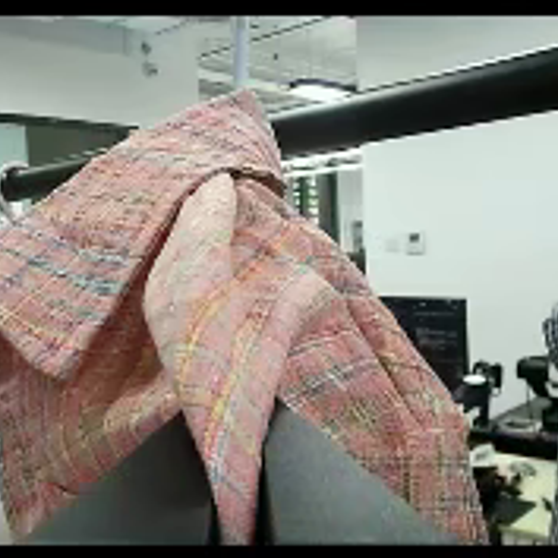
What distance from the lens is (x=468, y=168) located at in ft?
11.70

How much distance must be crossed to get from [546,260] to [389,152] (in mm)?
1003

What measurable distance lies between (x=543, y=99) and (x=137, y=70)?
4.86m

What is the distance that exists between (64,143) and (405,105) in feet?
15.67

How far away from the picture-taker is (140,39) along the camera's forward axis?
494.7 centimetres

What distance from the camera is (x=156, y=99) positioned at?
198.80 inches

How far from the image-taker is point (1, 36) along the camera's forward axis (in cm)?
450.7

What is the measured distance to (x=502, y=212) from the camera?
344.3cm

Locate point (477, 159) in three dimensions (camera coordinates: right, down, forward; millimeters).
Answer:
(941, -568, 3546)

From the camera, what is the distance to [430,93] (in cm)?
44.5

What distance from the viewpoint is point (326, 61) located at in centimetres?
513.5

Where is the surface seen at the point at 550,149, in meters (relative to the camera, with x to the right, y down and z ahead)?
(1.205, -0.573, 3.351)

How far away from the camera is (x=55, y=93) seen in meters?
4.72

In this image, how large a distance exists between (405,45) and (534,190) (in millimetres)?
950

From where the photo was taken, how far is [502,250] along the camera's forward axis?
342.3 centimetres

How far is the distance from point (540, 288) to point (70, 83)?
10.536 ft

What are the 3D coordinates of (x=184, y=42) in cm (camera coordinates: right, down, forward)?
(-66.1, -164.3, 509.4)

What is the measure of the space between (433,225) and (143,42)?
8.321 ft
